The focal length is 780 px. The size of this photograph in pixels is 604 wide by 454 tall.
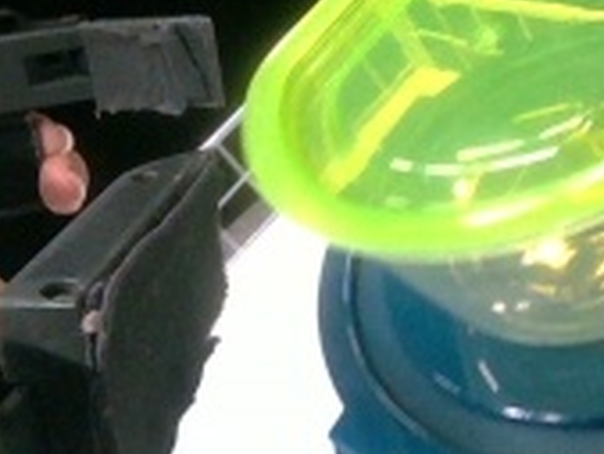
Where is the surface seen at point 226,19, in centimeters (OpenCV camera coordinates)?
(-11.6, -33.0, 123.8)

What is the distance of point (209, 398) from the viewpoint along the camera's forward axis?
599 mm

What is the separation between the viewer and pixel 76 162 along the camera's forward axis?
227 mm

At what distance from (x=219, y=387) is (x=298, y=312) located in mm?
79

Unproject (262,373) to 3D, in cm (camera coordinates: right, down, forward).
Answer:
(-2.6, 10.6, 58.6)

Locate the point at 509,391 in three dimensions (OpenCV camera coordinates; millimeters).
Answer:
(45, 35, 165)

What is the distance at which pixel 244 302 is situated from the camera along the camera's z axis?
645 millimetres

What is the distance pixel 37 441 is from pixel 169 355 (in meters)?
0.016

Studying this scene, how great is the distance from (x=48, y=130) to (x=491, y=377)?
0.136m

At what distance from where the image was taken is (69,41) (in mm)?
211

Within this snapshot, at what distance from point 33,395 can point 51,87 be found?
0.499 ft

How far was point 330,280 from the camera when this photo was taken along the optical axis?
0.701 feet

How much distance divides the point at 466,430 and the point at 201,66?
0.358ft

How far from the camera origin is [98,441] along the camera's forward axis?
3.04 inches

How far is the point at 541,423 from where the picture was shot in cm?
15.8

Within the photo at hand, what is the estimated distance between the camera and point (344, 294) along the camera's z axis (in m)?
0.208

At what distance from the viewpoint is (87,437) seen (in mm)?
77
